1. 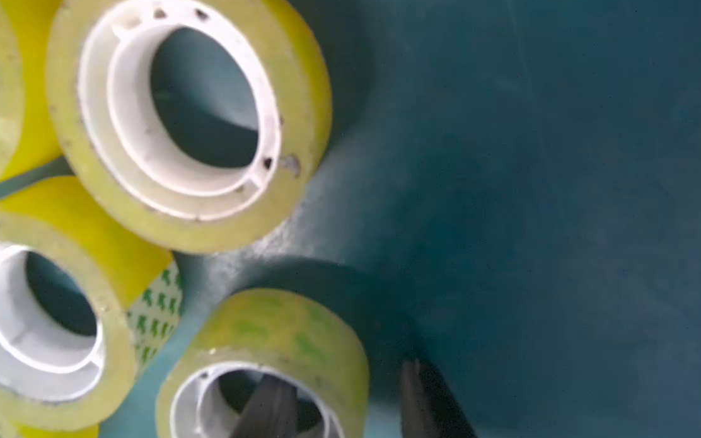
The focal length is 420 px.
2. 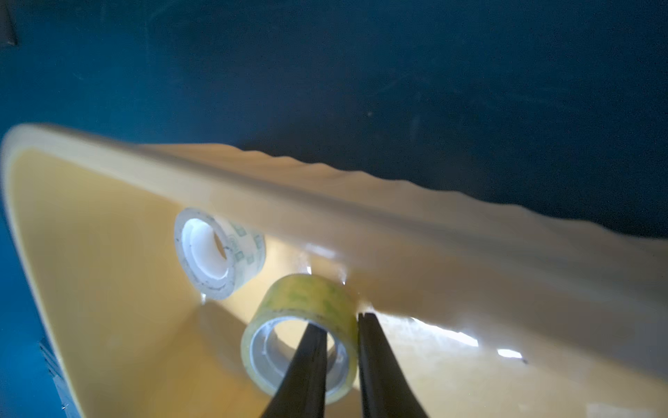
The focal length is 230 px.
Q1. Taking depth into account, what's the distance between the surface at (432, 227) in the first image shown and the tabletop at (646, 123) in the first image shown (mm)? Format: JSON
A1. {"answer_mm": 42}

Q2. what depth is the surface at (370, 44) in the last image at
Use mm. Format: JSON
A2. {"answer_mm": 79}

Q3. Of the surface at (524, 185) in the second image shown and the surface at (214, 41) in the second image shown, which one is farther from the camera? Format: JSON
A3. {"answer": "surface at (214, 41) in the second image shown"}

